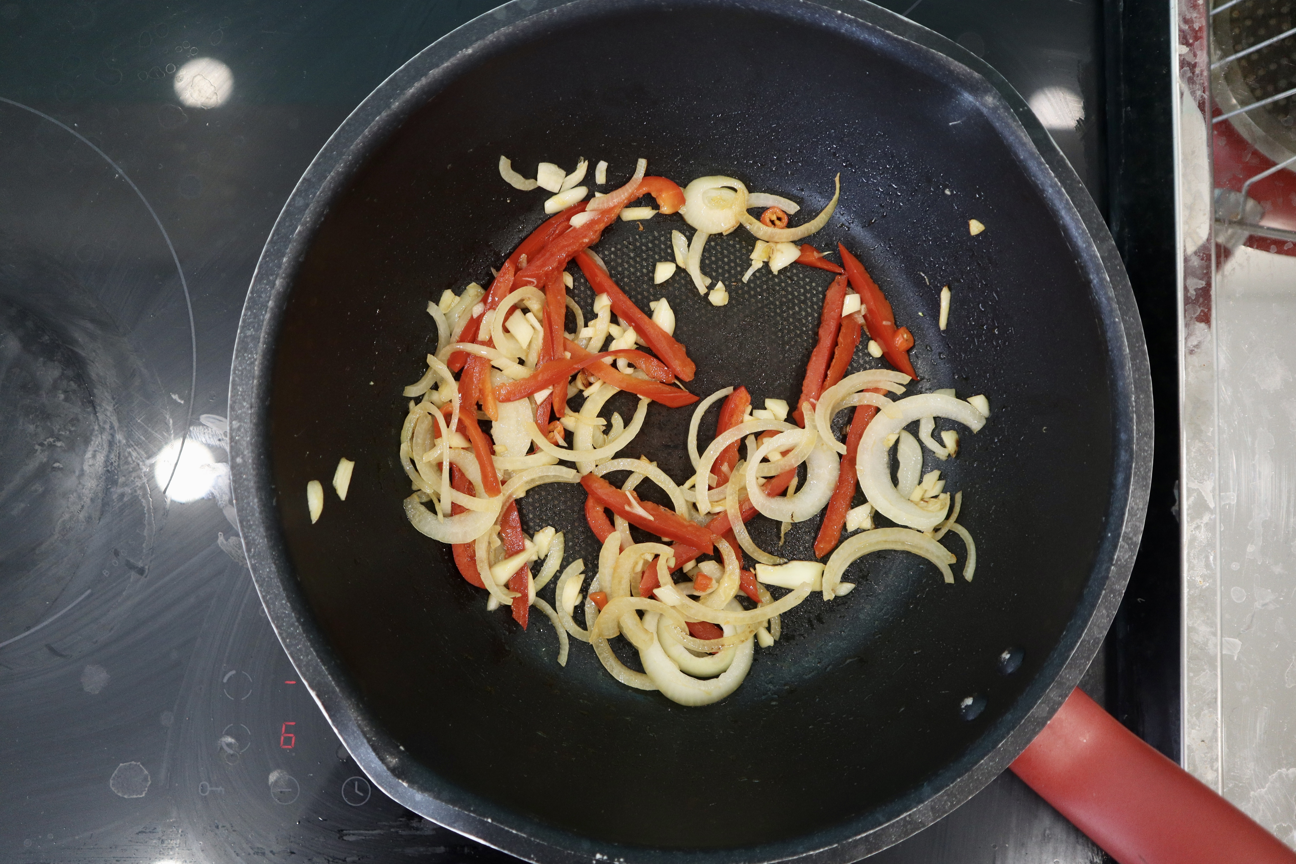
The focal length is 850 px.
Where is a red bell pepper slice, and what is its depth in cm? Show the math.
Location: (570, 368)
Edge pixels: (495, 388), (660, 360)
Size in pixels = √((660 - 495)² + (388 - 360)²) = 167 px
True size ≈ 5.1 cm
Depth = focal length × true size / size in pixels = 850 × 5.1 / 167 = 26.0 cm
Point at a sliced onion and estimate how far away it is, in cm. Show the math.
Location: (879, 456)
Edge pixels: (879, 512), (933, 393)
Size in pixels = √((933 - 879)² + (512 - 393)²) = 131 px
True size ≈ 4.3 cm
Depth = focal length × true size / size in pixels = 850 × 4.3 / 131 = 27.9 cm
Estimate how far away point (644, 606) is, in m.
0.26
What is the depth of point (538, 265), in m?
0.27
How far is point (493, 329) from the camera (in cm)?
26.0
